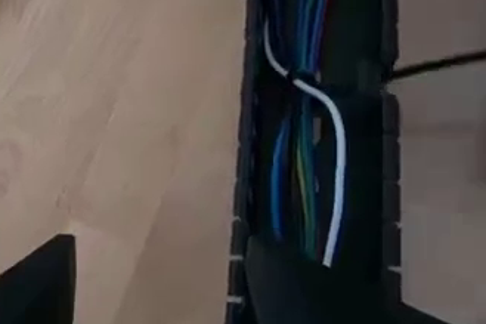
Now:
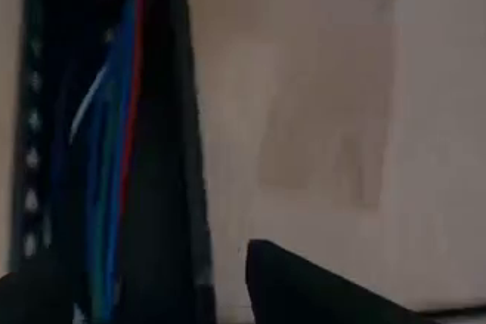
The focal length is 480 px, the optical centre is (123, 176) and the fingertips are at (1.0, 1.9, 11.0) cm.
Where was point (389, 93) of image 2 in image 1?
out of view
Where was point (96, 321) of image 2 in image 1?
[299, 70]
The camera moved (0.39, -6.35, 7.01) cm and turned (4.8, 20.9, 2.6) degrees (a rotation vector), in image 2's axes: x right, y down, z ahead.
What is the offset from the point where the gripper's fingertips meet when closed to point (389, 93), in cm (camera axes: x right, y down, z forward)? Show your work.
In image 1: out of view, so can't triangulate
Estimated depth ≈ 17.8 cm
Right of the camera = (x − centre x) × depth ÷ focal length = (389 − 123) × 17.8 ÷ 480 = 9.9 cm
Down from the camera = (y − centre y) × depth ÷ focal length = (93 − 176) × 17.8 ÷ 480 = -3.1 cm
Offset = (right, down, depth) − fingertips = (9.9, -3.1, 17.8) − (1.0, 1.9, 11.0) = (8.9, -5.0, 6.8) cm
If I closed now, would that point be between the fingertips? no
